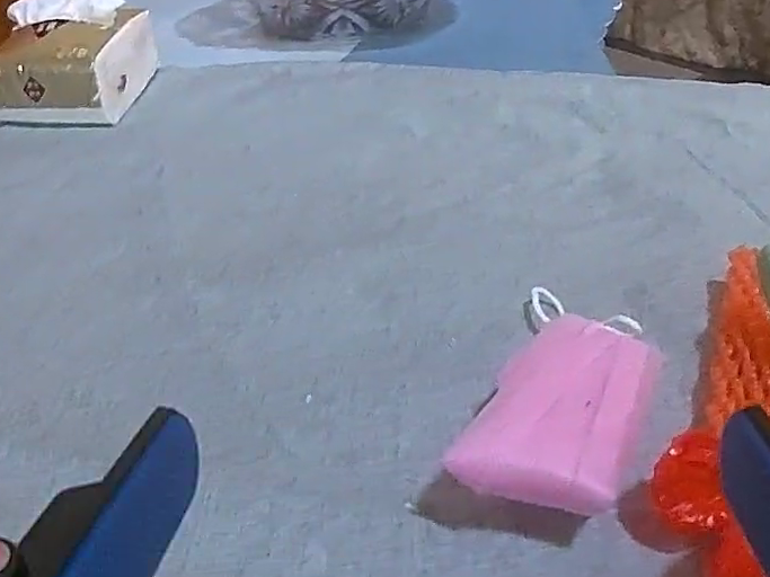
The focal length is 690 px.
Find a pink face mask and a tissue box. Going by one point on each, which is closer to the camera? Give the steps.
Pink face mask: at (557, 432), depth ≈ 18.8 cm
Tissue box: at (62, 71), depth ≈ 39.9 cm
Compare the depths: 18.8 < 39.9
Closer: pink face mask
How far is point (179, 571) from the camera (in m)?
0.17
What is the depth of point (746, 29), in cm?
198.6
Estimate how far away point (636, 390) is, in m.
0.21
